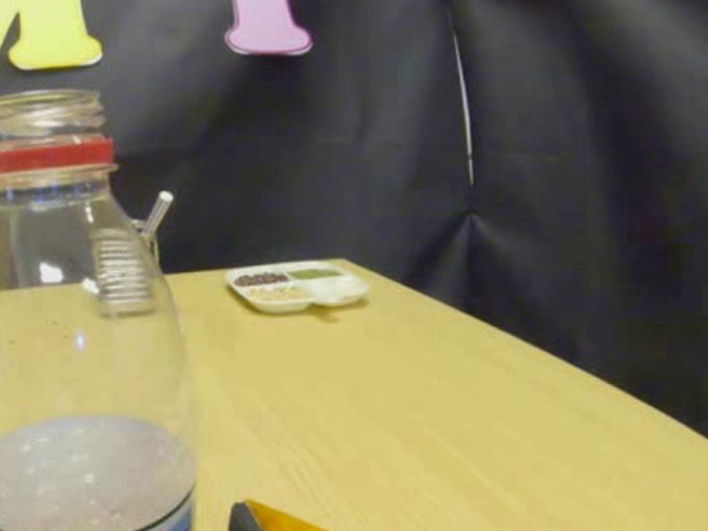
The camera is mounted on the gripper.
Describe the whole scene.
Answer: A light wooden table stands in front of a dark, creased backdrop with parts of a yellow and a pink cutout showing at the top. A clear bottle with a red band around its neck is close up on the left, with a pale stick showing behind it. Farther back on the table is a white dish with sections holding dark, green and pale contents.
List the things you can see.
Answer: A clear bottle with a red band, a white divided dish, a pale stick in a container, a wooden table, a dark curtain-like backdrop, yellow and pink cutouts, and part of an orange-yellow object at the bottom edge.
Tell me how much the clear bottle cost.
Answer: Can't tell from a photo.
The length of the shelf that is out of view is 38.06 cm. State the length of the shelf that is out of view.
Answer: The shelf that is out of view is 38.06 cm long.
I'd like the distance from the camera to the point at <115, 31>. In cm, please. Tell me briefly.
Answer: Relative to the camera, the point at <115, 31> sits at a depth of 73.1 centimeters.
